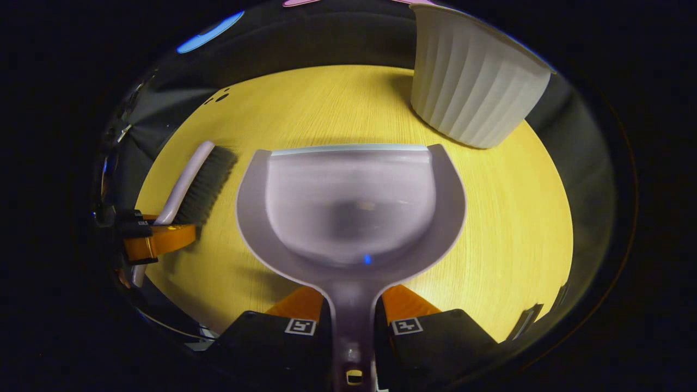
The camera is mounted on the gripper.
In camera coordinates, the spot at <453, 273> has a depth of 14.7 centimeters.
Measured from the camera, the farther of the spot at <429, 113> and the spot at <353, 223> is the spot at <429, 113>.
Along the camera's viewing axis, the spot at <399, 163> is 17.2 centimeters out.
Seen from the camera, the spot at <306, 178> lies at a depth of 17.6 centimeters.
